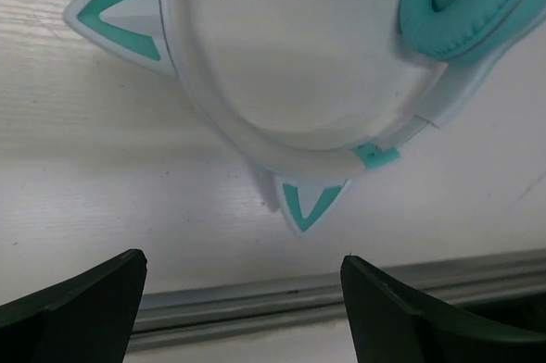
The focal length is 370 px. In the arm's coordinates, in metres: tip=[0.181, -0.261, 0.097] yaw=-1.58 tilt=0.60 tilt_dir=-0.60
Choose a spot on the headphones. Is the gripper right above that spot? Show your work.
Headphones: pixel (464, 31)
Where the gripper would land: (196, 195)
Gap right in the image ≈ 0.125 m
Gap up in the image ≈ 0.091 m
Image right, in the arm's axes = (cos(yaw), sin(yaw)) = (cos(-1.58), sin(-1.58)) = (-0.009, -1.000)
Image up, in the arm's axes = (-sin(yaw), cos(yaw)) = (1.000, -0.009)
Move = gap right · image right + gap up · image up = 0.125 · (-0.009, -1.000) + 0.091 · (1.000, -0.009) = (0.090, -0.126) m
Goal = tip + move = (0.181, -0.261) + (0.090, -0.126) = (0.271, -0.387) m
Length of the move = √(0.090² + (-0.126)²) = 0.155 m
Lined up (within 0.02 m)? 0.155 ≥ 0.02, so no
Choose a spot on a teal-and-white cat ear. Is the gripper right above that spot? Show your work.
Teal-and-white cat ear: pixel (120, 21)
Where the gripper would land: (196, 195)
Gap right in the image ≈ -0.033 m
Gap up in the image ≈ 0.092 m
Image right, in the arm's axes = (cos(yaw), sin(yaw)) = (cos(-1.58), sin(-1.58)) = (-0.009, -1.000)
Image up, in the arm's axes = (-sin(yaw), cos(yaw)) = (1.000, -0.009)
Move = gap right · image right + gap up · image up = -0.033 · (-0.009, -1.000) + 0.092 · (1.000, -0.009) = (0.092, 0.032) m
Goal = tip + move = (0.181, -0.261) + (0.092, 0.032) = (0.273, -0.229) m
Length of the move = √(0.092² + 0.032²) = 0.097 m
Lined up (within 0.02 m)? 0.097 ≥ 0.02, so no
